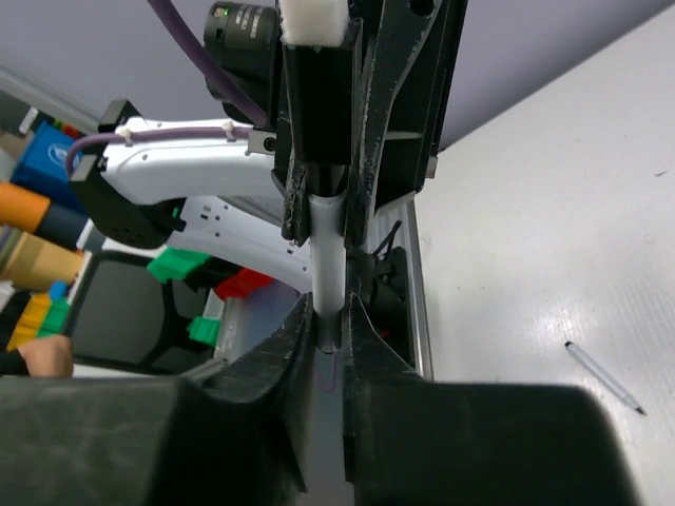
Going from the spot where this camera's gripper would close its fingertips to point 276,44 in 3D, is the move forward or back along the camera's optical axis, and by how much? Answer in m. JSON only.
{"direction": "forward", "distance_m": 0.069}

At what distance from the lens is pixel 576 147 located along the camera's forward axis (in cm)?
52.2

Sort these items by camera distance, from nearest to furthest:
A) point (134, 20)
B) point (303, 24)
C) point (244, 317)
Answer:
1. point (303, 24)
2. point (134, 20)
3. point (244, 317)

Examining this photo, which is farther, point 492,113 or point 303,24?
point 492,113

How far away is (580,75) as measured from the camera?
56.3cm

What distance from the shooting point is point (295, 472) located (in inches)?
2.78

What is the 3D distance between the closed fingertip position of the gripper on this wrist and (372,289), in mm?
409

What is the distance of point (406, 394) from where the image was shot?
0.110 feet

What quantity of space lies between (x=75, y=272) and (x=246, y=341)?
1.82 metres

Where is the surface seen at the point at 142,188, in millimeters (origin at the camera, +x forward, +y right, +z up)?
(353, -174, 54)

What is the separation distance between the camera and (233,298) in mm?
1021

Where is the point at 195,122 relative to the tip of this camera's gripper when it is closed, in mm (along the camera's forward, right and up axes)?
(187, -117, 123)

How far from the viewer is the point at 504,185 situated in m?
0.58

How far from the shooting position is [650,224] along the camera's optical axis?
422 mm

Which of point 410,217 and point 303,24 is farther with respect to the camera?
point 410,217

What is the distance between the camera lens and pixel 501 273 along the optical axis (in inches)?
20.65

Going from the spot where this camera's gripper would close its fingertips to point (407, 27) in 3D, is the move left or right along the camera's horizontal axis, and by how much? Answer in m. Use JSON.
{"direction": "right", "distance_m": 0.023}

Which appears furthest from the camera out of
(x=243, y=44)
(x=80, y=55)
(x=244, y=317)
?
(x=244, y=317)

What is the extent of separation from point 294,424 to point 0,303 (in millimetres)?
2364

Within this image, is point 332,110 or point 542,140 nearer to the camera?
point 332,110

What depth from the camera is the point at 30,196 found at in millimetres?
2220

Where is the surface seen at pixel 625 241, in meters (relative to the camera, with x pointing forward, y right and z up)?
(0.433, 0.296, 0.010)

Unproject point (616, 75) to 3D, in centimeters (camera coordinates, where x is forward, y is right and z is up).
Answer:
(52.3, 34.6, 22.4)

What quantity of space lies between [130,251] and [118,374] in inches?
17.91

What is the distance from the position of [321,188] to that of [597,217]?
0.47 metres

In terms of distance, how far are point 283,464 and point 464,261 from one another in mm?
542

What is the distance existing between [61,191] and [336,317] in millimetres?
2757
